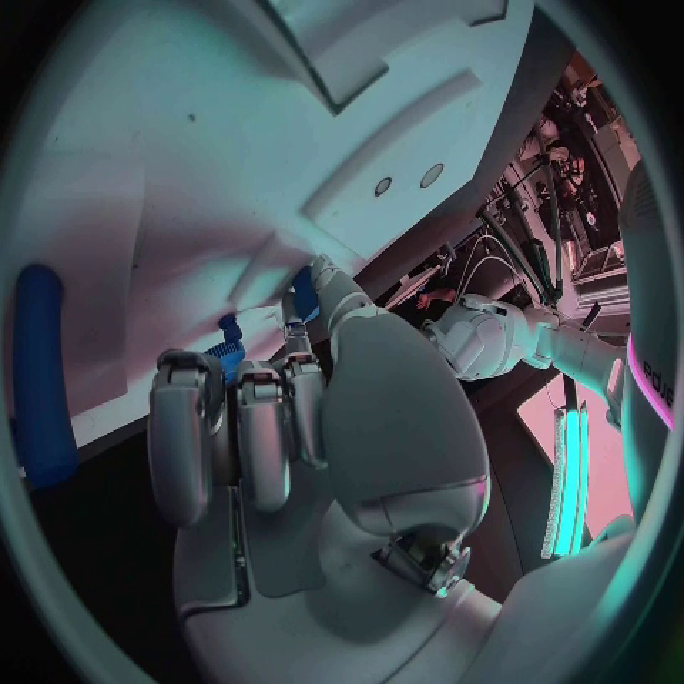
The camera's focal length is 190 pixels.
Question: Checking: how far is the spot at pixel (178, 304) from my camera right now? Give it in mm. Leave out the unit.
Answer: 79

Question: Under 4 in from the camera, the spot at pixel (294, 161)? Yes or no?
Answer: yes

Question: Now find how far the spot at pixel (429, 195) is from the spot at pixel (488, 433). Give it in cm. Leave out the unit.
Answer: 238.4

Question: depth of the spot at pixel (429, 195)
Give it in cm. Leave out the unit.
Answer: 14.8

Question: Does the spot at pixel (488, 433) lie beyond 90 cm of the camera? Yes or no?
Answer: yes

